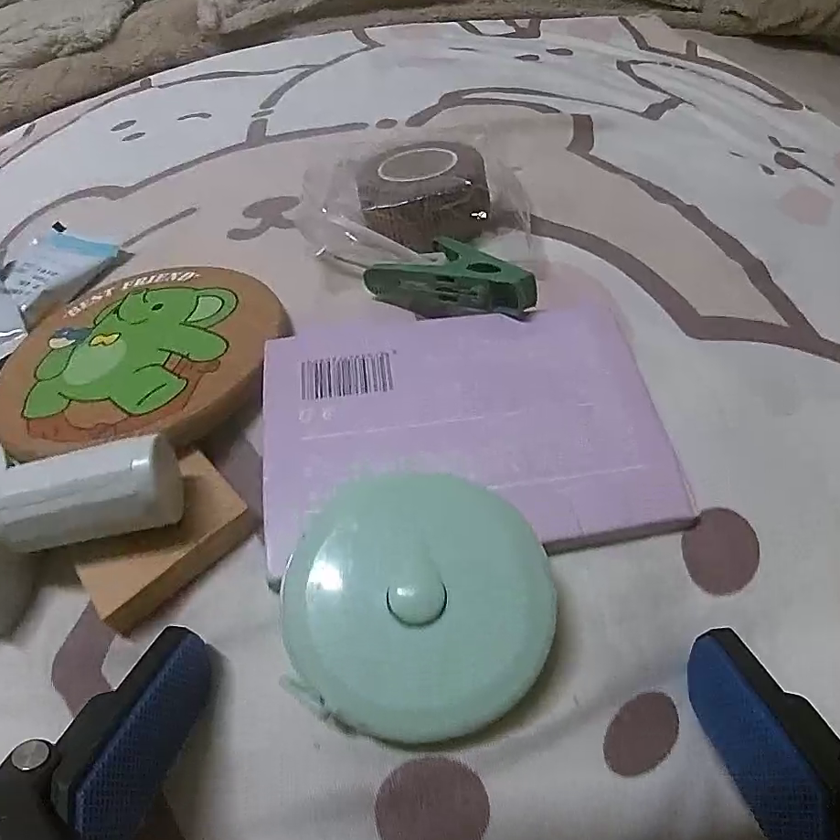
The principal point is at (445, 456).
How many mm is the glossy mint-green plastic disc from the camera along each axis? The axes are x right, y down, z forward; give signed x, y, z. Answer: (-6, 19, 95)
